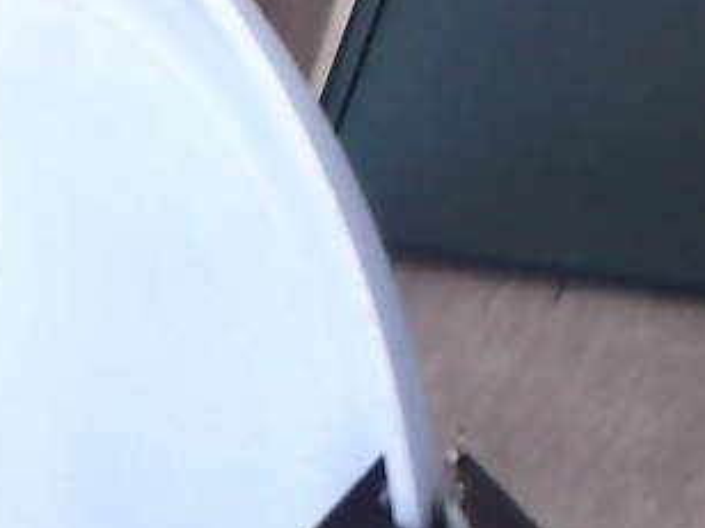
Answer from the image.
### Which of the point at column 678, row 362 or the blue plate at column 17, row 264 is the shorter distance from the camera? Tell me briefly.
Going with the blue plate at column 17, row 264.

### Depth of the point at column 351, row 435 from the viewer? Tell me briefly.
That's 15.4 centimetres.

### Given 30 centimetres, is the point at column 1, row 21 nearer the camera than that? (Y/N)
Y.

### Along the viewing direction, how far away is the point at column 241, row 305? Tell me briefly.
Roughly 16.5 centimetres from the viewpoint.

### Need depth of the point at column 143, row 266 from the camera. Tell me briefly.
Somewhere near 17.7 centimetres.

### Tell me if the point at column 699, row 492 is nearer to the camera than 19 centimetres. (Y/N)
N.

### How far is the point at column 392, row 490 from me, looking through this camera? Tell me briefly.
It's 11.4 centimetres away.

